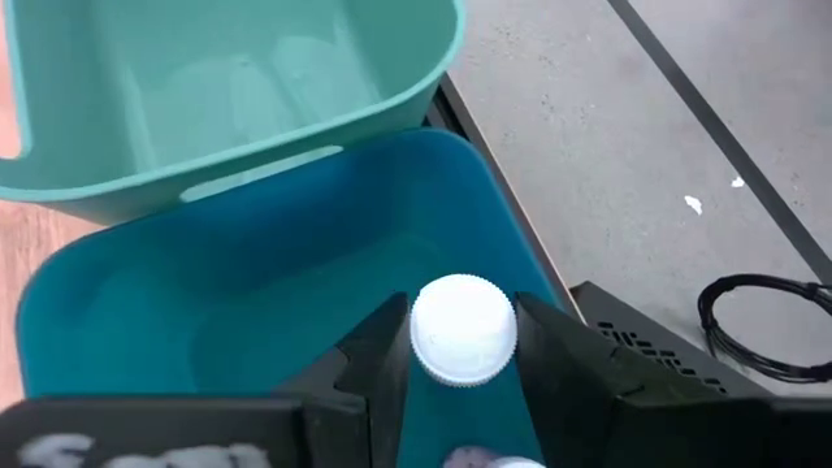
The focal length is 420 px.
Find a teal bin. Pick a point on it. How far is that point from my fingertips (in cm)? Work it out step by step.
Where the fingertips would meet: at (458, 308), depth ≈ 10.9 cm
Teal bin: at (234, 104), depth ≈ 19.8 cm
Forward = object depth - fingertip depth = 19.8 - 10.9 = 8.9 cm
Right of the fingertips ≈ -9.7 cm
Down from the fingertips ≈ -8.1 cm
Distance = √(forward² + right² + down²) = √(8.9² + (-9.7)² + (-8.1)²) = 15.5 cm
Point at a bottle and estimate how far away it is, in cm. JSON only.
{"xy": [463, 329], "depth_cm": 9.8}
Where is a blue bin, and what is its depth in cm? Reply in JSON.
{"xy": [260, 280], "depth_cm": 16.6}
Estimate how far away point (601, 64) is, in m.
1.337
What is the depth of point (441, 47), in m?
0.130
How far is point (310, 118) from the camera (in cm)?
19.7
